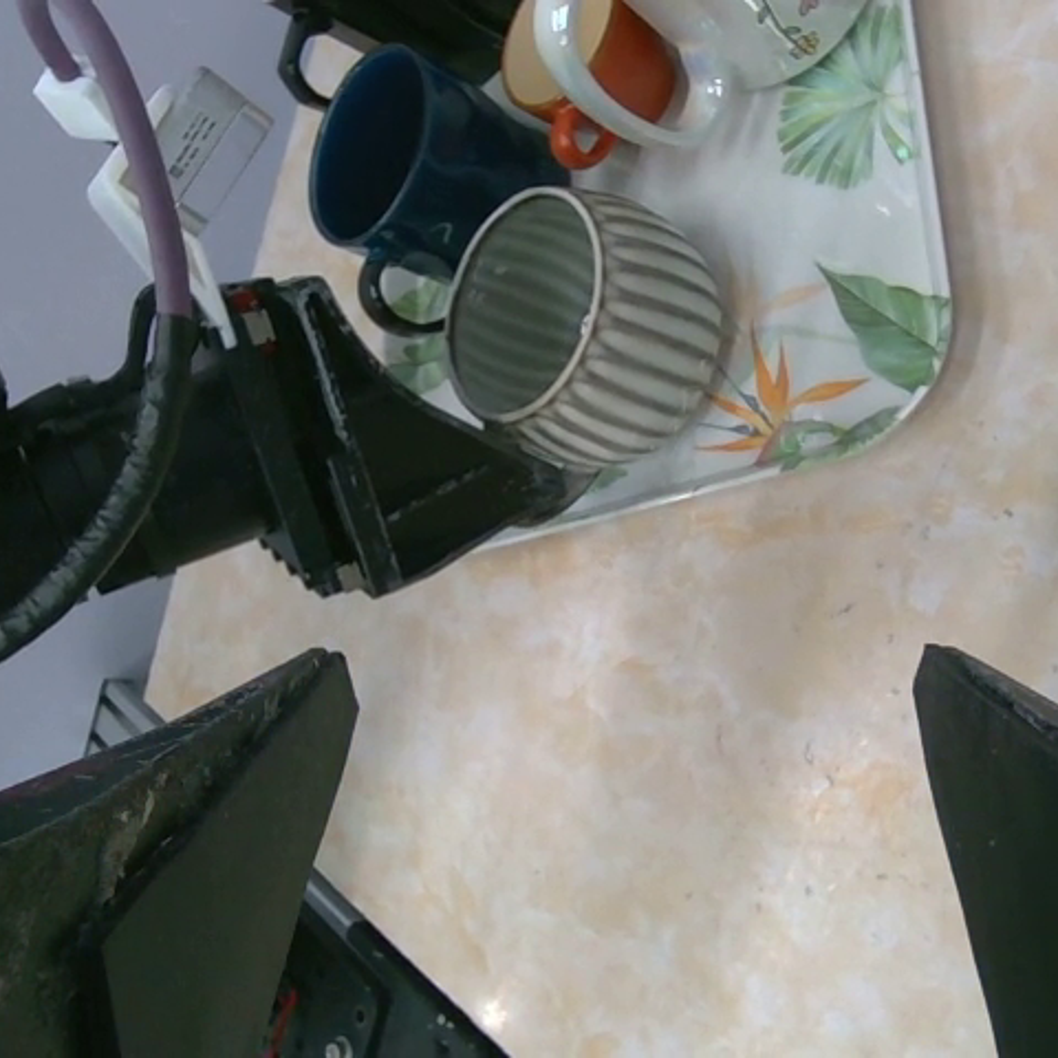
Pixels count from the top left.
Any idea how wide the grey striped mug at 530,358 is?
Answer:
Something like 4.2 in.
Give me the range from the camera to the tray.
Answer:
Depth: 14.4 in.
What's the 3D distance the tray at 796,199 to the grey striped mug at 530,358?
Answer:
4.7 in or so.
